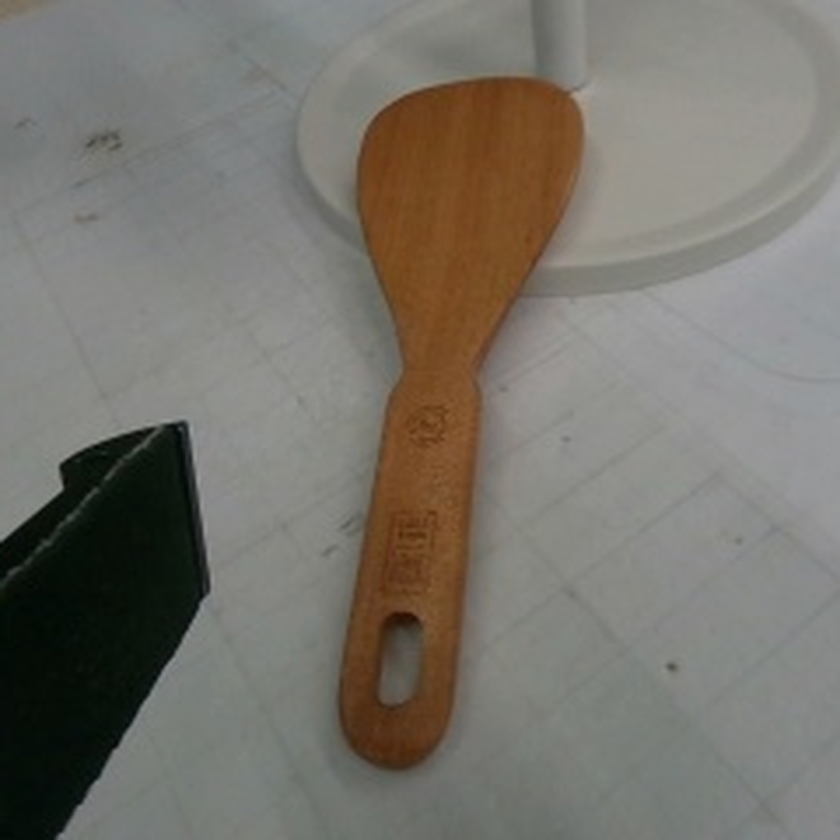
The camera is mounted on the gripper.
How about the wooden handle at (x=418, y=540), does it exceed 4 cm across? No
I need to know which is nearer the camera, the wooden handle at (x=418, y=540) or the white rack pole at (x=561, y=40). The wooden handle
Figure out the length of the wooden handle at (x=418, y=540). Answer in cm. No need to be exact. Roughly 9 cm
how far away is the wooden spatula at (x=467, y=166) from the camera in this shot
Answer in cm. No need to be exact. Roughly 25 cm
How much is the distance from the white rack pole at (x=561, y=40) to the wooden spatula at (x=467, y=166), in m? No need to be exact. Roughly 0.07 m
